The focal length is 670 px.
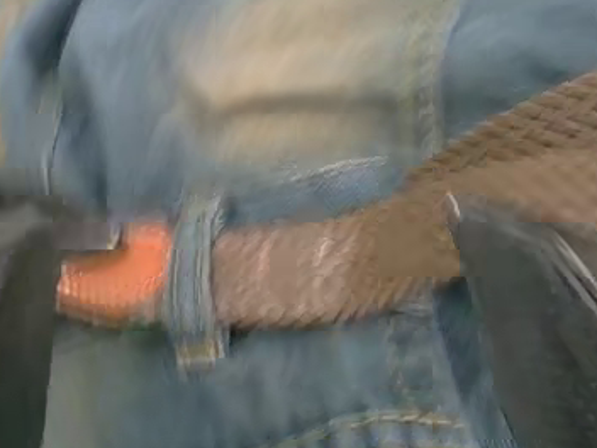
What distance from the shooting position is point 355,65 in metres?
0.21

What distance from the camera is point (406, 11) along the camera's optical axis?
0.21 metres

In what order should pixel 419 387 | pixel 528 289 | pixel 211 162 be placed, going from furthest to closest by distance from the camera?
pixel 211 162 > pixel 419 387 > pixel 528 289

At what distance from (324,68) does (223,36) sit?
5.5cm

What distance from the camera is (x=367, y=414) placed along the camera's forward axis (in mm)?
166

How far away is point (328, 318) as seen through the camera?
0.18 m

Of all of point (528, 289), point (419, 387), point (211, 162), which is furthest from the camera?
point (211, 162)

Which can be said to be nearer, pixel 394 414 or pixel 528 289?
pixel 528 289

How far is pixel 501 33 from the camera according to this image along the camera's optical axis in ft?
0.64

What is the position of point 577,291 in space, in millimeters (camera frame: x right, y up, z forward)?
(29, -7, 74)

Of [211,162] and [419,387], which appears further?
[211,162]

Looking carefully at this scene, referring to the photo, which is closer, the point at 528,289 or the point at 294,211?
the point at 528,289

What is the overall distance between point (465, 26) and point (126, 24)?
156 millimetres

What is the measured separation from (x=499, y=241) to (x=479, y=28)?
0.13 metres

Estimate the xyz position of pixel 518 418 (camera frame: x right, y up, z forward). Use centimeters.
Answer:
(2.8, -2.5, 9.1)

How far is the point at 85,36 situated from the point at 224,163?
11.4 centimetres

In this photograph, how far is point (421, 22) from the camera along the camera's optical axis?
0.21m

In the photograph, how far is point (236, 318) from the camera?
0.631 ft

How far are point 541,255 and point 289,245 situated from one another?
0.12m

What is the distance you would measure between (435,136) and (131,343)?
0.365 ft

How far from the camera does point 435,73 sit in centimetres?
19.8

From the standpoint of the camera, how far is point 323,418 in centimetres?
17.2

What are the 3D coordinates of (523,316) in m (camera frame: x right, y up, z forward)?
(0.027, -0.011, 0.087)
